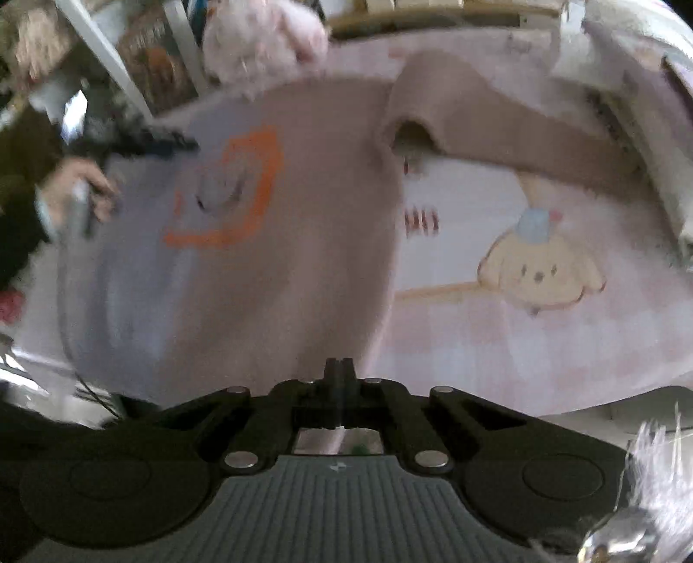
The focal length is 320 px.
Please identify which of the beige sweatshirt near (303, 208) and the surface at (385, 259) is nearest the camera. Answer in a sentence.
Comparing how far the beige sweatshirt near (303, 208) and the surface at (385, 259) are from the camera, the nearer is the surface at (385, 259).
How far from the camera would you say the surface at (591, 376) is? Answer in a sentence.
The distance between the lens and the surface at (591, 376) is 6.1 inches.
Which is at less depth: the surface at (343, 326) or the surface at (561, 100)? Answer in a sentence.
Depth-wise, of the surface at (343, 326) and the surface at (561, 100), the nearer is the surface at (343, 326).
depth from camera for the surface at (169, 380)
Answer in a sentence.
The distance from the camera to the surface at (169, 380) is 9.6 inches.
Depth of the surface at (347, 104) from the viewer? Answer in a sentence.
Looking through the camera, the surface at (347, 104) is about 13.1 inches away.
How far from the camera would you say the surface at (118, 274) is? Answer in a sentence.
From where the picture was taken, the surface at (118, 274) is about 12.9 inches away.
